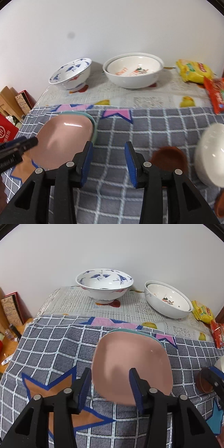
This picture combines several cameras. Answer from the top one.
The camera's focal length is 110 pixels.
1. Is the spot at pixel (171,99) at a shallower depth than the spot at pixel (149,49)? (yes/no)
yes
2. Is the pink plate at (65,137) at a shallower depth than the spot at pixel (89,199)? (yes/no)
no
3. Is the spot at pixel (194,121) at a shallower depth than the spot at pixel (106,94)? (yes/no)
yes
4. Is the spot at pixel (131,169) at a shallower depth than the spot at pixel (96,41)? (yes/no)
yes
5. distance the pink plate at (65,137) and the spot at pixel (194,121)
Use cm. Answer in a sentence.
The distance from the pink plate at (65,137) to the spot at pixel (194,121) is 31.9 centimetres.
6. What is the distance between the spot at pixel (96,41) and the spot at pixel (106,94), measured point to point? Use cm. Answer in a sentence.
The Euclidean distance from the spot at pixel (96,41) to the spot at pixel (106,94) measures 23.8 centimetres.
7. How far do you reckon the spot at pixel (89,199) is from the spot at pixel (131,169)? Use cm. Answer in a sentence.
Going straight from the spot at pixel (89,199) to the spot at pixel (131,169) covers 14.1 centimetres.
